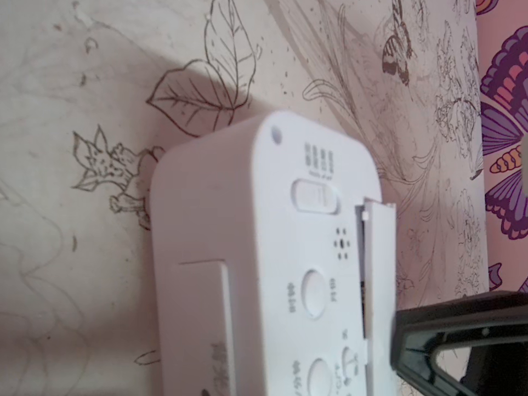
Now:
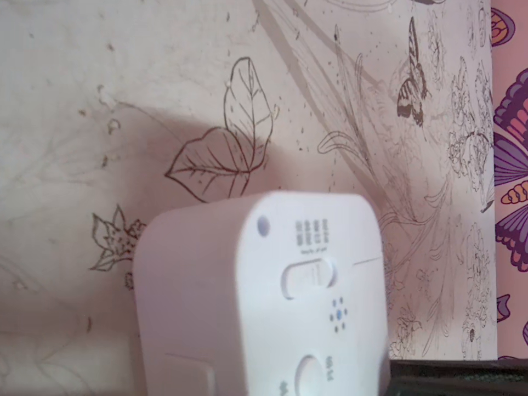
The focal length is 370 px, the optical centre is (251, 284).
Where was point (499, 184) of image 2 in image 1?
[487, 153]
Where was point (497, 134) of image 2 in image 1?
[484, 103]
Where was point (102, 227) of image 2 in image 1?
[84, 146]
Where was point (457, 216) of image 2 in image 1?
[446, 180]
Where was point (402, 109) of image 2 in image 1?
[387, 66]
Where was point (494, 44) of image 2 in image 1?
[478, 12]
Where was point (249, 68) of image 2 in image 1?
[229, 4]
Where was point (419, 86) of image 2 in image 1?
[403, 45]
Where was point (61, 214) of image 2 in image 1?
[40, 128]
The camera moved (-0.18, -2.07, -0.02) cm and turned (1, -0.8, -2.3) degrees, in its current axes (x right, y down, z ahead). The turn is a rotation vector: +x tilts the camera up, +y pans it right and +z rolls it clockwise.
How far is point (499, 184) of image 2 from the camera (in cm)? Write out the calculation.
In image 1: (487, 153)
Lens distortion: small, but non-square pixels can throw off triangulation
Depth ~ 59.4 cm
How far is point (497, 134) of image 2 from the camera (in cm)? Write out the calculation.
In image 1: (484, 103)
Lens distortion: small, but non-square pixels can throw off triangulation
Depth ~ 59.6 cm
